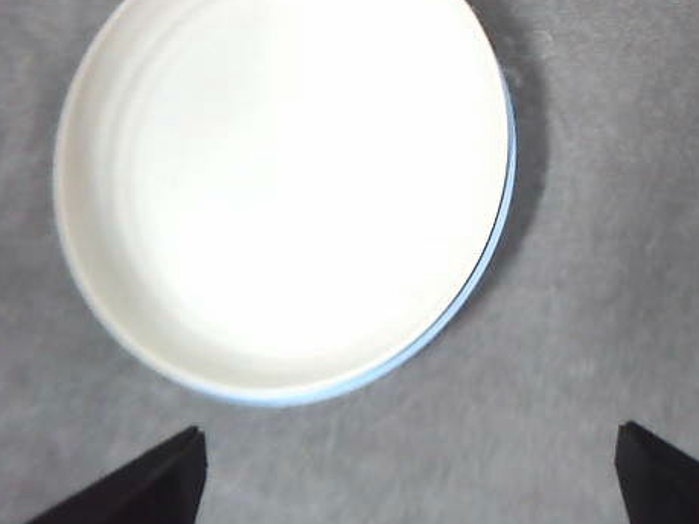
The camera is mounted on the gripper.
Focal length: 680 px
Say whether the blue plate at pixel (497, 233) is located less than 600 mm from the camera that shot this. Reply YES or NO. YES
i need the depth for the white plate at pixel (279, 165)
Give it in mm. Number only. 325
Distance of the surface at (372, 433) from the lens in mm? Number only. 291
